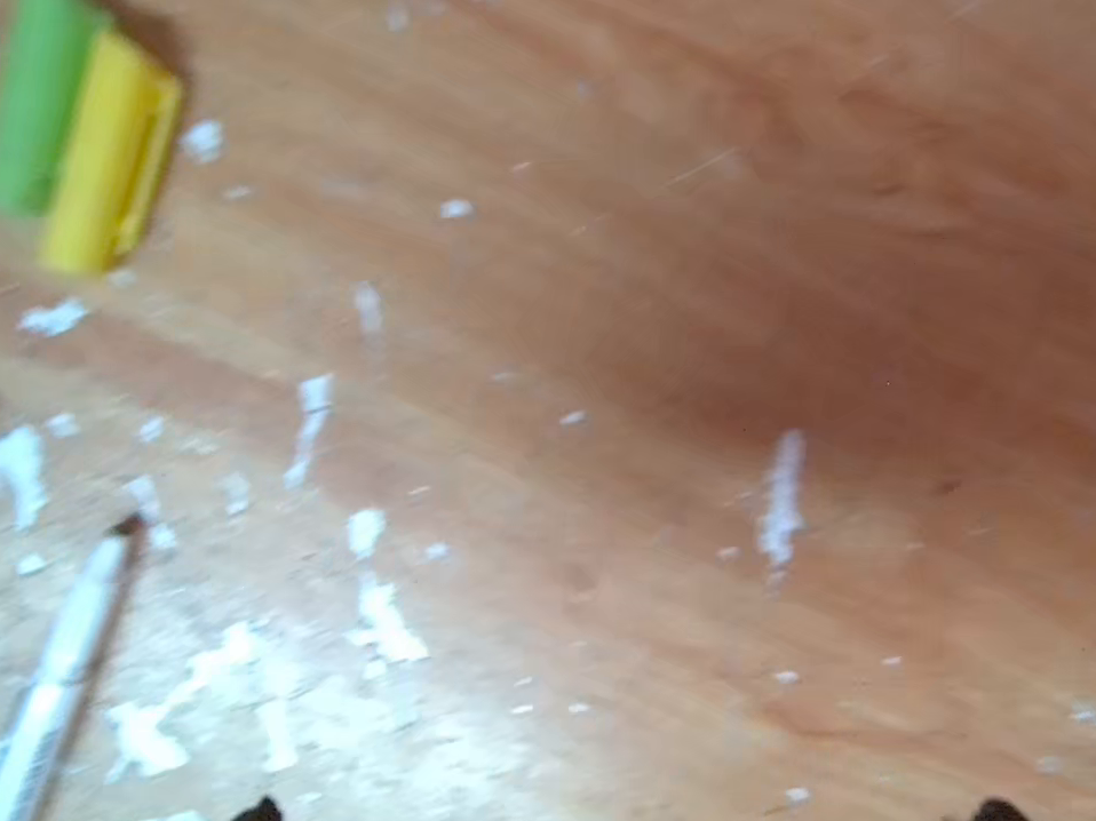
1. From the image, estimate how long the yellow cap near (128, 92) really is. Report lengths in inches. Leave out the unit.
1.6
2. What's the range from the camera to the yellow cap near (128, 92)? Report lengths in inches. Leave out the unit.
5.6
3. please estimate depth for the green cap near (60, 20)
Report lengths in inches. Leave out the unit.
5.6
